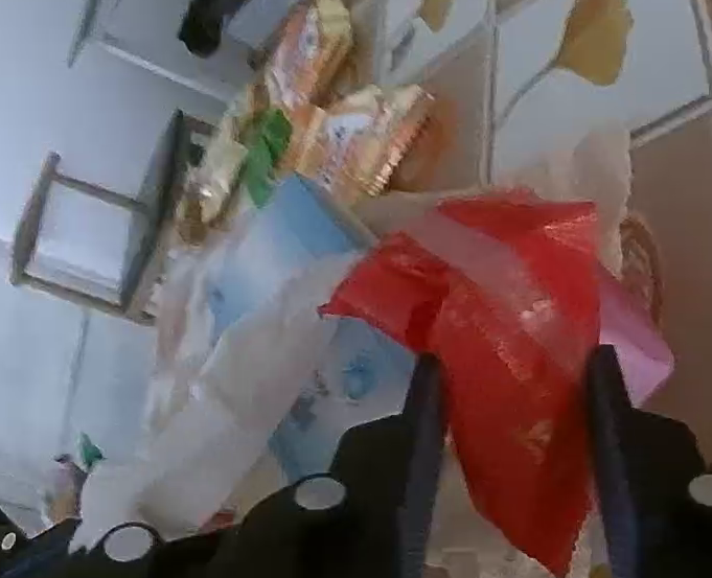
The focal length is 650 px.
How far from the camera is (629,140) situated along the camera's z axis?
17.1 centimetres

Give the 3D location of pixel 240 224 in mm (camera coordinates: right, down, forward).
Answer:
(-89, -48, 489)

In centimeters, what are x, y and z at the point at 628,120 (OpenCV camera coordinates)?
(8.0, -5.0, 17.5)

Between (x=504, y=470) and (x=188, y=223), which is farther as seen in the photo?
(x=188, y=223)

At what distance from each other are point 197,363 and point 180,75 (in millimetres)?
1155

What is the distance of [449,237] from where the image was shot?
12.5 cm

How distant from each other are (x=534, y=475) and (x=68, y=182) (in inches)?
71.08

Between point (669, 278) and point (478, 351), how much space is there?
0.070 meters

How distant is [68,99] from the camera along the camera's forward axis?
1874mm

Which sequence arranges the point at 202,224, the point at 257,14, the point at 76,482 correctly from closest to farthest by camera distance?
the point at 76,482 → the point at 202,224 → the point at 257,14

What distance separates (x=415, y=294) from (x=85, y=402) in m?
2.131

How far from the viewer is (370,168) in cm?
29.9

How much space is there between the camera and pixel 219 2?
1.332m

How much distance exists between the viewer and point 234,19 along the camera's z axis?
1353 millimetres

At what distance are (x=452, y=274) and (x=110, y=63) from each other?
6.934 ft

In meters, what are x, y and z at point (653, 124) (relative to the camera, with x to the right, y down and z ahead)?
(0.084, -0.047, 0.165)

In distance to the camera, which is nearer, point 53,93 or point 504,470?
point 504,470

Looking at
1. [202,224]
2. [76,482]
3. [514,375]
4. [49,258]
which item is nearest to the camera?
[514,375]

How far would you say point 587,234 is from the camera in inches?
4.45

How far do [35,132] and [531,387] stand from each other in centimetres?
209.1

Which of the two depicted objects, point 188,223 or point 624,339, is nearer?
point 624,339

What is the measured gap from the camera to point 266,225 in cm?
26.6

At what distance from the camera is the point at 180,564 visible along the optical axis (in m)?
0.078
